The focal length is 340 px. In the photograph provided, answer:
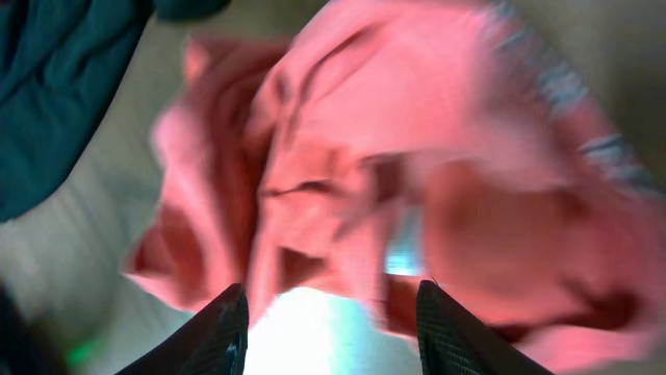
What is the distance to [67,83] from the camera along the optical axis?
31.0 centimetres

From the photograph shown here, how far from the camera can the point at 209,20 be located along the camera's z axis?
0.930ft

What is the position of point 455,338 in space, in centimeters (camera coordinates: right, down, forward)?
(2.5, 3.0, 6.7)

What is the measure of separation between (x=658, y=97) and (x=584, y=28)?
0.195ft

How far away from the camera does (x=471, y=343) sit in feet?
0.20

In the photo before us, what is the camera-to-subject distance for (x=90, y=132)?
0.30m

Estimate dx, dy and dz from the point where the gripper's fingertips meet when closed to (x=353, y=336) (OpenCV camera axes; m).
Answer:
(0.016, 0.070, 0.139)

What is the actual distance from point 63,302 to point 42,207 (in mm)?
91

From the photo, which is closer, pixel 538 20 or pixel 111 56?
pixel 538 20

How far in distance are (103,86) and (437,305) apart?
0.34 meters

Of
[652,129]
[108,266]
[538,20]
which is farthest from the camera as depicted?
[108,266]

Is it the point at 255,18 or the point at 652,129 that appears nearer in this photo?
the point at 652,129

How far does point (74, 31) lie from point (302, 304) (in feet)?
1.07

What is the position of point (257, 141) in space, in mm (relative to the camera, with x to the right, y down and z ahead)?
(-48, -30, 225)

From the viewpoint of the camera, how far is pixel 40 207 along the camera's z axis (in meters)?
0.32

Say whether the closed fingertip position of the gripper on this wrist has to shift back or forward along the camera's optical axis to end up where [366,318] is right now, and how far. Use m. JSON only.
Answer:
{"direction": "forward", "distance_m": 0.137}

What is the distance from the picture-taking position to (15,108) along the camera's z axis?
1.067 feet

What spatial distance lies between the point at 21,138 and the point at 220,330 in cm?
37.7

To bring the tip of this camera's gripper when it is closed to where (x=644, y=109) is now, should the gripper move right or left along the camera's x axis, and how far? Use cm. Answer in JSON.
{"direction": "right", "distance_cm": 18.9}

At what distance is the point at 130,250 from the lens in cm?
28.5

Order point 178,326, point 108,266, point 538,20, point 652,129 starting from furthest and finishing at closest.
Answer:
point 108,266 → point 178,326 → point 538,20 → point 652,129

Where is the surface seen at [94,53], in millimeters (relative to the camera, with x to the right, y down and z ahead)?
(-212, -119, 301)

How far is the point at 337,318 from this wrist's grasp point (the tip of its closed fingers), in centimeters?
15.4

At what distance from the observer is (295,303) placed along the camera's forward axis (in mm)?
246

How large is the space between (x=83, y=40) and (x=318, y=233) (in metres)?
0.29

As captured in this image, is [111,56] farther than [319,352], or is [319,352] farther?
[111,56]

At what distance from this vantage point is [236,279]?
21.5 cm
